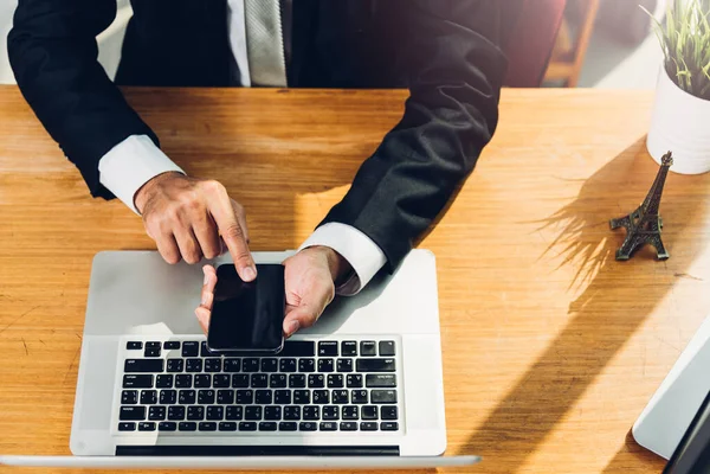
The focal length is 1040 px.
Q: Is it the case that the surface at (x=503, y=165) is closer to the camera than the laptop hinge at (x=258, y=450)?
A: no
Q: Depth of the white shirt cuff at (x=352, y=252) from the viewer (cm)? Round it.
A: Roughly 104 cm from the viewpoint.
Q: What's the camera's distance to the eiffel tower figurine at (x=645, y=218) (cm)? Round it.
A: 105 cm or so.
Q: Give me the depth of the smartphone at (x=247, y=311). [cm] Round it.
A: I'd estimate 98 cm.
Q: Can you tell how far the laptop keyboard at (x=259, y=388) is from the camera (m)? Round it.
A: The laptop keyboard at (x=259, y=388) sits about 0.97 m away.
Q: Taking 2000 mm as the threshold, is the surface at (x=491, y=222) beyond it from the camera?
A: no
